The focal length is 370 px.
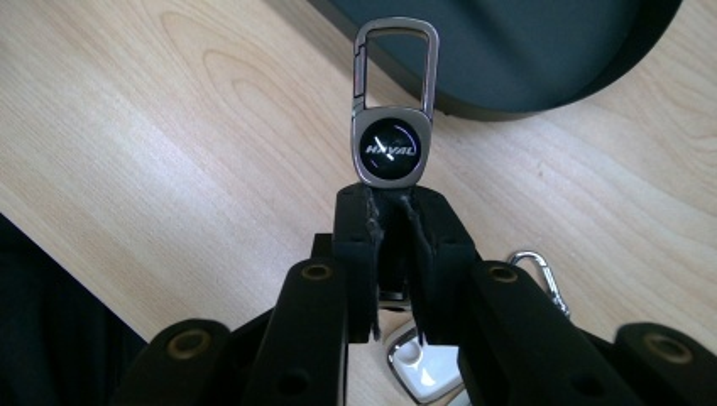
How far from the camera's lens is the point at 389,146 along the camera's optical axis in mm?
81

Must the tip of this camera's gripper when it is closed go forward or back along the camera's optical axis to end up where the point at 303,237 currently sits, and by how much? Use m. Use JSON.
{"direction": "forward", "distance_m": 0.084}

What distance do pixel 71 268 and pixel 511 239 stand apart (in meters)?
0.24

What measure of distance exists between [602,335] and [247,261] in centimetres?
19.7

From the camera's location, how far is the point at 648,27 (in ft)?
0.56

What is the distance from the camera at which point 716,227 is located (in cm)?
19.6

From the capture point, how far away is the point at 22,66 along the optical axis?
19.2 cm

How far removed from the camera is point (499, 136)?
0.19 metres

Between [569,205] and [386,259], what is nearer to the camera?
[386,259]

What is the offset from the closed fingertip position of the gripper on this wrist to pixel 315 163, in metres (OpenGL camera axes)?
(-0.031, 0.027, -0.082)

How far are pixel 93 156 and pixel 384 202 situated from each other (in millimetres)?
182

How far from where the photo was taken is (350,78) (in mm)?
194

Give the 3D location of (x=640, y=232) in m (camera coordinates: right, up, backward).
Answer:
(0.152, -0.016, -0.196)

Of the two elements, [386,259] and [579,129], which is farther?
[579,129]

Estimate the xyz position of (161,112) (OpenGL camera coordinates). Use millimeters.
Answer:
(-104, 48, -193)

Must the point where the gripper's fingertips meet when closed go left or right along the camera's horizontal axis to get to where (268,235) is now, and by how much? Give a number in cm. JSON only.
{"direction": "left", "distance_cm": 5.7}

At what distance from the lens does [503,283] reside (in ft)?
0.23

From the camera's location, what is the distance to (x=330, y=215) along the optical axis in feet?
0.64

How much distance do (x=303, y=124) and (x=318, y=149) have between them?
1.5cm

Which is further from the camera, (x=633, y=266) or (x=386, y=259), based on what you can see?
(x=633, y=266)

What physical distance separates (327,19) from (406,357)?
0.18 m

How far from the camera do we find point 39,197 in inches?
7.73

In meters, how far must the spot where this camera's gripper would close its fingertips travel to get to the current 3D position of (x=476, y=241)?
0.10

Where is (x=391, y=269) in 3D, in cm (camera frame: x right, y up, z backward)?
(0.8, -1.7, -9.3)

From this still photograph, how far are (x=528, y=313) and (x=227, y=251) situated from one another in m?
0.17
